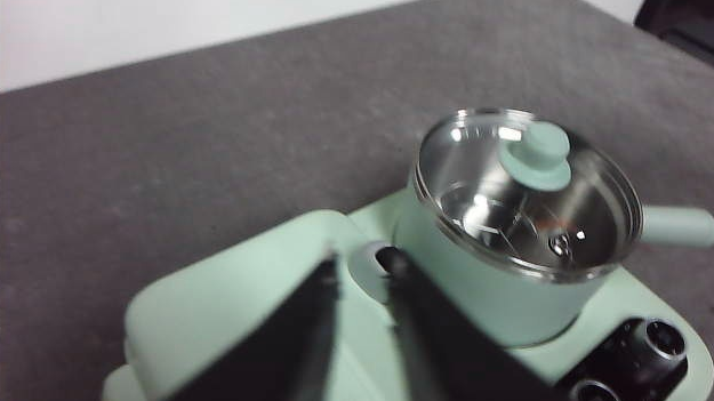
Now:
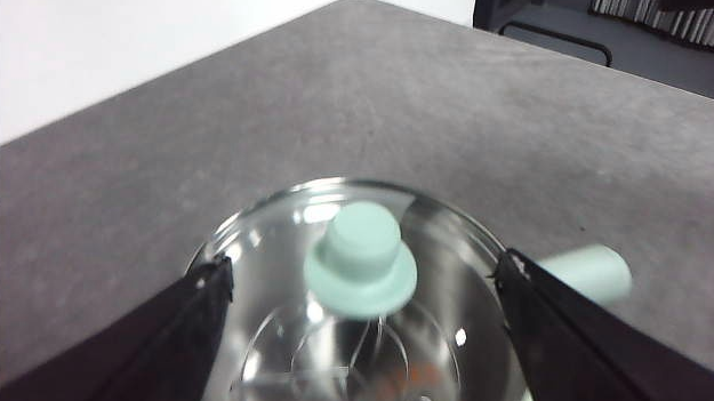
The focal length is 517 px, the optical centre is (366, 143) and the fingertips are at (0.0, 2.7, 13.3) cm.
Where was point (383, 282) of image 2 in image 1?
[549, 173]
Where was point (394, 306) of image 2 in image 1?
[551, 189]
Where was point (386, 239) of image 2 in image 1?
[562, 147]
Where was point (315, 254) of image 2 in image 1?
[507, 148]
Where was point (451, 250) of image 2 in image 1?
[586, 178]
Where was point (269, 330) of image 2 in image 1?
[451, 193]
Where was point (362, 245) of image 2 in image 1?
[545, 146]
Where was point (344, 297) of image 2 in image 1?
[523, 173]
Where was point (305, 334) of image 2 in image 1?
[469, 206]
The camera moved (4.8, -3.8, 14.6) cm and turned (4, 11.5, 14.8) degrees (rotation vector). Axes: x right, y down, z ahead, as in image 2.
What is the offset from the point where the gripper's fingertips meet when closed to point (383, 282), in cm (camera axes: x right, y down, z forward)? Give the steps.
Match in image 1: (549, 173)
Lens distortion: small
With the camera's turn undone = (549, 173) rotated by (-4, -11.5, -14.8) degrees = (446, 174)
Parallax in y = 174 - 282 = -108 px
Pixels from centre = 174 - 143 = 31 px
Depth = (focal length × move down - pixels from centre × move ahead) / parallax = (517 × (-3.8) - 31 × 14.6) / (-108) = (-1964.6 - 452.6) / (-108) = -2417.2 / (-108) = 22.4 cm
Right of the camera = (x - centre x) × depth / focal length = (383 - 366) × 22.4 / 517 = 0.7 cm
Down from the camera = (y - centre y) × depth / focal length = (282 - 143) × 22.4 / 517 = 6.0 cm
Offset = (right, down, depth) - fingertips = (0.7, 6.0, 22.4) - (0.0, 2.7, 13.3) = (0.7, 3.3, 9.1) cm
Between the fingers? no
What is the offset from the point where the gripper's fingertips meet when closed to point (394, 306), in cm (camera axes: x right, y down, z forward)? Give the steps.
Match in image 1: (551, 189)
Lens distortion: small
With the camera's turn undone = (551, 189) rotated by (-4, -11.5, -14.8) degrees = (452, 188)
Parallax in y = 188 - 306 = -118 px
Pixels from centre = 188 - 143 = 45 px
Depth = (focal length × move down - pixels from centre × move ahead) / parallax = (517 × (-3.8) - 45 × 14.6) / (-118) = (-1964.6 - 657) / (-118) = -2621.6 / (-118) = 22.2 cm
Right of the camera = (x - centre x) × depth / focal length = (394 - 366) × 22.2 / 517 = 1.2 cm
Down from the camera = (y - centre y) × depth / focal length = (306 - 143) × 22.2 / 517 = 7.0 cm
Offset = (right, down, depth) - fingertips = (1.2, 7.0, 22.2) - (0.0, 2.7, 13.3) = (1.2, 4.3, 8.9) cm
Between the fingers? no
